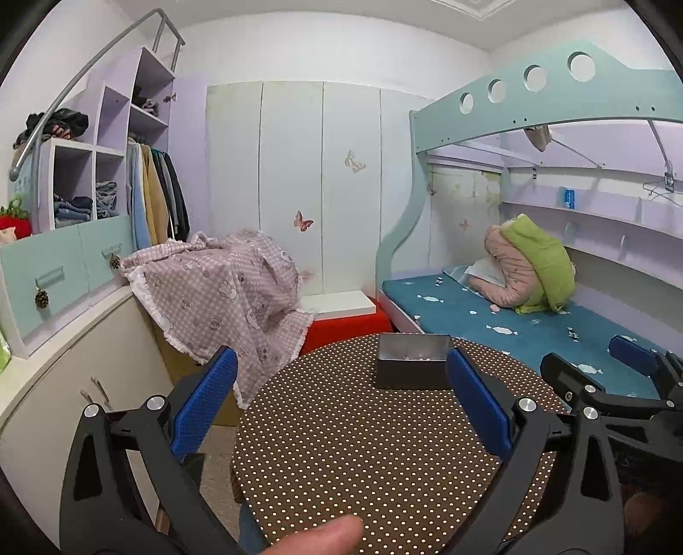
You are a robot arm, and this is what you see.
point (479, 326) further from lens than point (317, 425)
(A) Yes (B) No
Answer: (A) Yes
point (511, 302) further from lens than point (407, 244)
(A) No (B) Yes
Answer: (A) No
point (290, 462) further from lens than point (308, 83)
(A) Yes (B) No
Answer: (B) No
Along the viewing direction, how far away is point (360, 212)?
(A) 242 centimetres (B) 169 centimetres
Answer: (B) 169 centimetres
Point (290, 462) from point (407, 244), distance?
(A) 168 centimetres (B) 45 centimetres (C) 87 centimetres
Answer: (A) 168 centimetres
How far would I have to move to get from point (511, 302) to point (479, 326) in a straight line?
(A) 11 centimetres (B) 19 centimetres (C) 31 centimetres (D) 53 centimetres
Answer: (C) 31 centimetres
